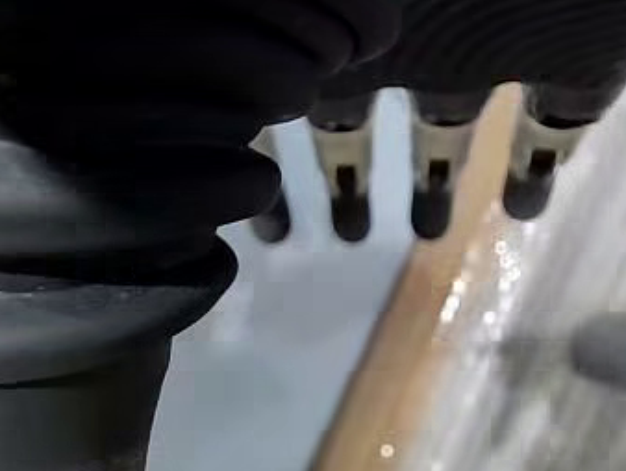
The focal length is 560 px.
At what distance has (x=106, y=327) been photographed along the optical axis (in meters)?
0.062

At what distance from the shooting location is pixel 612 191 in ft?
1.760

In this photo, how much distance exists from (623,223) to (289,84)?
0.553 metres

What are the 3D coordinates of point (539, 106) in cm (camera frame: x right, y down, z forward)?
(4.6, -2.6, 11.3)

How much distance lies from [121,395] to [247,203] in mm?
29

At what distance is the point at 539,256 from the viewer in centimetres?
55.2

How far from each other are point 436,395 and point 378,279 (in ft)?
0.652

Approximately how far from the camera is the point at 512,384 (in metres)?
0.538

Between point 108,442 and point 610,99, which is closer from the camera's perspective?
point 108,442

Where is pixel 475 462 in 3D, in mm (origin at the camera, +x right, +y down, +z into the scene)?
(165, 231, 537)

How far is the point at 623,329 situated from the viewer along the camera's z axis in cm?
50.4

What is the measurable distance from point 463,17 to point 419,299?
1.523 feet

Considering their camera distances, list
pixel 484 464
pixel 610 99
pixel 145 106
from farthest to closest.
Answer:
pixel 484 464, pixel 610 99, pixel 145 106

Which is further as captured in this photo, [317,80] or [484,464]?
[484,464]

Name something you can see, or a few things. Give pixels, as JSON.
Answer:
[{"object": "bin", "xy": [263, 395]}]

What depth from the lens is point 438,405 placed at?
0.566 metres

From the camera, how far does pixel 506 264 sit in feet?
1.853

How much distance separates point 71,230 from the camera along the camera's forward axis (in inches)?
2.22
